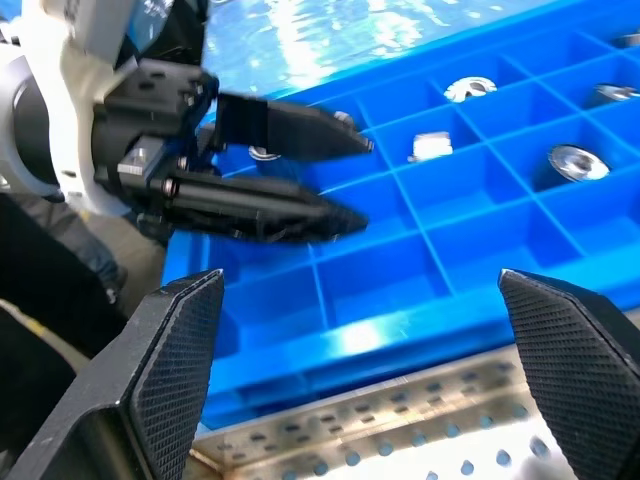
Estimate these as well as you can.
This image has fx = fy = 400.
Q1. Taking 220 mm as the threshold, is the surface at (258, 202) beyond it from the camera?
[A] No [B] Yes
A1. A

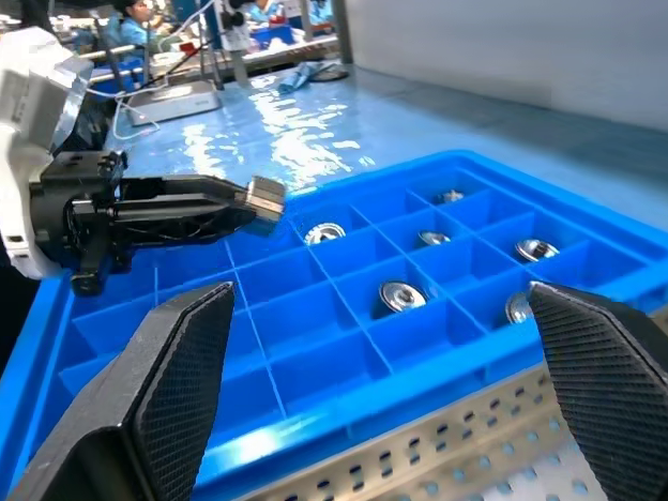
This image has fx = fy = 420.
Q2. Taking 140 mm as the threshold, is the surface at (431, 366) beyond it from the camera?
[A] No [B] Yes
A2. B

